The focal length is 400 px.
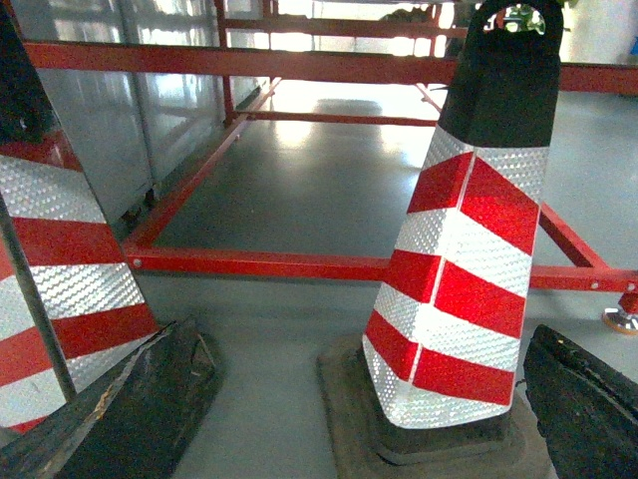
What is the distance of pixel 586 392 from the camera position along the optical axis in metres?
0.078

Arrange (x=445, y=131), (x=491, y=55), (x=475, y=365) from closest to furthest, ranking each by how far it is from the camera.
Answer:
(x=491, y=55) → (x=445, y=131) → (x=475, y=365)

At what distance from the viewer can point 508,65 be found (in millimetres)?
412

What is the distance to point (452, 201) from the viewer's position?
468 millimetres

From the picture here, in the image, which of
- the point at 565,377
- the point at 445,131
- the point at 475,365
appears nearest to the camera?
the point at 565,377

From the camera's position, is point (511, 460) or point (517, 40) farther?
point (511, 460)

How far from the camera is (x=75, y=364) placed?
1.698ft

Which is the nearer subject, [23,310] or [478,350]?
[23,310]

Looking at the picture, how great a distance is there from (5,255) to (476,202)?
1.715 ft

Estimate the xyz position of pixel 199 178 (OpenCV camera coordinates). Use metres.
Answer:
(-0.421, -0.232, 1.323)

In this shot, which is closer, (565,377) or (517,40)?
(565,377)

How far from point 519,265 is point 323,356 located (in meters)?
0.441

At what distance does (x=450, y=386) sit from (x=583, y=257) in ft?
1.955

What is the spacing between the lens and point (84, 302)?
52.3 centimetres

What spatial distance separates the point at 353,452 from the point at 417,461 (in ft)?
0.329

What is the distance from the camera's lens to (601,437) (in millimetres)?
74

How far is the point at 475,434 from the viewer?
2.083 ft

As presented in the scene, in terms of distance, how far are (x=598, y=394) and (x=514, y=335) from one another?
53.5 centimetres

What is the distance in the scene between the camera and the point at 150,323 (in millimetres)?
645

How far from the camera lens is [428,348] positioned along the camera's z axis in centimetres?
54.2

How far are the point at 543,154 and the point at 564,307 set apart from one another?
69.3cm

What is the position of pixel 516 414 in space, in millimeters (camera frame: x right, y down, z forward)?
(330, 291, 701)

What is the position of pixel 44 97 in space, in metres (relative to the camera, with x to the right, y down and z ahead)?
(-0.328, -0.176, 0.464)
